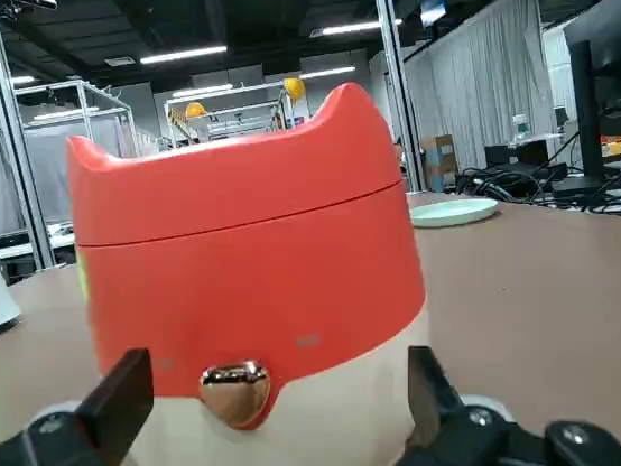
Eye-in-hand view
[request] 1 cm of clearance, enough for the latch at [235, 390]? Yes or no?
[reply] no
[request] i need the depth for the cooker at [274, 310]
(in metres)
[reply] 0.160 m
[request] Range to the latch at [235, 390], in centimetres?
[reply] 15.6 cm
